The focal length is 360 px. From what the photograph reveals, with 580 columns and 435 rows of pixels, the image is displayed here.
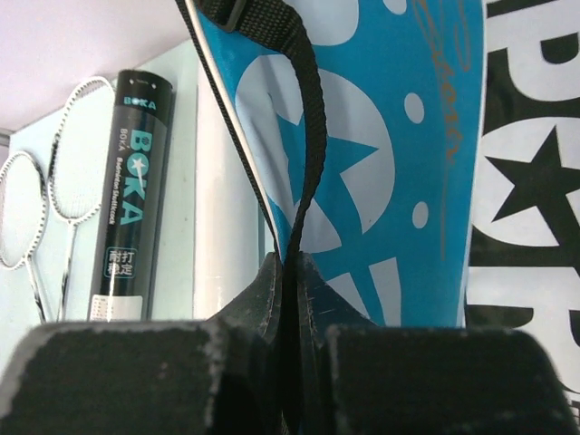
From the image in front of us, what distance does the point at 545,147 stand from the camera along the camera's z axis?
9.65 inches

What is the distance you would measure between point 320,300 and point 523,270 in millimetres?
212

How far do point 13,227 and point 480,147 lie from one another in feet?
2.613

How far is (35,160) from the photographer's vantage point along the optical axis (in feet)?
2.166

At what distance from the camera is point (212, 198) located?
334mm

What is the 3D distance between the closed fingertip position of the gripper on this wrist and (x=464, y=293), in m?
0.173

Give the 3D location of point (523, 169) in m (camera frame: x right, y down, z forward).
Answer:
(0.163, -0.036, 0.250)

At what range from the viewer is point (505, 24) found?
0.879 feet

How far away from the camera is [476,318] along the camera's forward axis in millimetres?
254

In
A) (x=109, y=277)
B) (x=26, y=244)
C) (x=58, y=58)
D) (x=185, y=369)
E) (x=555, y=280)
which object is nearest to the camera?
(x=185, y=369)

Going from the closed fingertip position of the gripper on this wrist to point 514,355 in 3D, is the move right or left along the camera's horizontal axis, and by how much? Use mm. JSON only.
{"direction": "right", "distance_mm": 22}

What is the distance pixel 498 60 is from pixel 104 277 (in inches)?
17.24

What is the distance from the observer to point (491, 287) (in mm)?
251

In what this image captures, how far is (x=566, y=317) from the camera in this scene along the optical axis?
0.226 m

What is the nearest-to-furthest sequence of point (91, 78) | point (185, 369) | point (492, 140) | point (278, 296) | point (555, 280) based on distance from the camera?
point (185, 369)
point (278, 296)
point (555, 280)
point (492, 140)
point (91, 78)

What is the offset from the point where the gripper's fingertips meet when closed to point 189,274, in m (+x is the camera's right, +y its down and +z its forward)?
(-0.122, 0.047, 0.271)

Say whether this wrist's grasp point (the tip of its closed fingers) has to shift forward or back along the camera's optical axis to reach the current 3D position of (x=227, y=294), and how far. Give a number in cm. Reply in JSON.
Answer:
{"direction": "forward", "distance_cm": 16.9}

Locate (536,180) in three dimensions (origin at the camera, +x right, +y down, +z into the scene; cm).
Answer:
(17.0, -2.7, 24.5)

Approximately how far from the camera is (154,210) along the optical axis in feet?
1.446

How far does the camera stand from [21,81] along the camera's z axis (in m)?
0.571

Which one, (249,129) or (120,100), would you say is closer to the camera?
(249,129)

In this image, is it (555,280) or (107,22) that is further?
(107,22)

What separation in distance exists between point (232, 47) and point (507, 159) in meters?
0.221

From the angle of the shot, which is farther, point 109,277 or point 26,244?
point 26,244

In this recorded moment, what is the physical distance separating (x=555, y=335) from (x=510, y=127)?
0.147 metres

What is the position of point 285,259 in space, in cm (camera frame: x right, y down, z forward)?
(-0.3, 1.4, 12.9)
